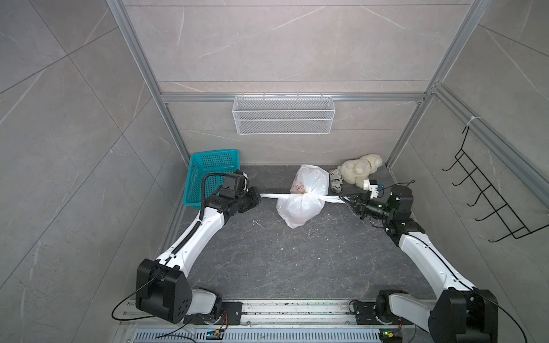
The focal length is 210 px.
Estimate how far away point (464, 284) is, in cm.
43.0
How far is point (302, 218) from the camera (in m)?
0.801
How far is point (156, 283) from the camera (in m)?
0.457
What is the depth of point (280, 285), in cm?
81.9
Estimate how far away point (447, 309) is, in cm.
40.4
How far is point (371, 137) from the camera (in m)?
1.116
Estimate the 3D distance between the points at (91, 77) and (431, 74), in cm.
122.8
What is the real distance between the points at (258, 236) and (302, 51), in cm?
78.4
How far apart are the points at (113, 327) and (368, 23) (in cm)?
138.4
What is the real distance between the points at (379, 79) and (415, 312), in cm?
85.8
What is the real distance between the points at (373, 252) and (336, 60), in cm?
81.3
